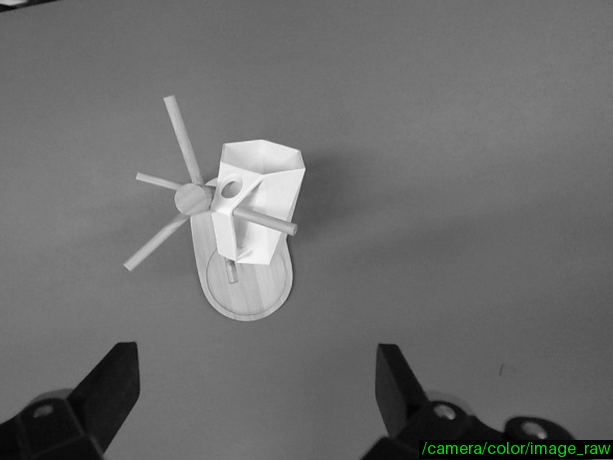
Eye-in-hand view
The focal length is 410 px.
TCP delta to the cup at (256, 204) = 1.3 centimetres to the left / 5.4 centimetres up / 19.3 centimetres forward
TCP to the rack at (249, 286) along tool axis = 43.1 centimetres
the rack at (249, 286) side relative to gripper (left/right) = Left
